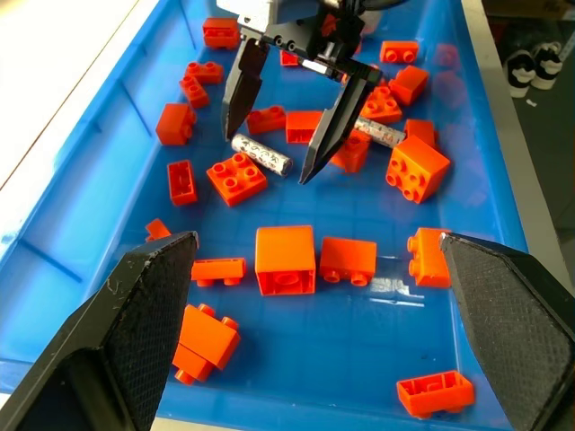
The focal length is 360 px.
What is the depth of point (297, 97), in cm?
28.4
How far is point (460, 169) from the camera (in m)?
0.203
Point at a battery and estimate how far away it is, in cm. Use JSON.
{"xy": [276, 162], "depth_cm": 23.3}
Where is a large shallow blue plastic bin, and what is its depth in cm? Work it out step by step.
Pixel: (318, 363)
Endpoints: (30, 215), (517, 215)
Span in pixels = 517 − 30 = 487 px
True span ≈ 22.1 cm
Distance from the camera = focal length × true span / span in pixels = 360 × 22.1 / 487 = 16.3 cm
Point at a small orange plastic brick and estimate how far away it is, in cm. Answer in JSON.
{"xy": [284, 249], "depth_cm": 17.9}
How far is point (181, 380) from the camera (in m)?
0.163
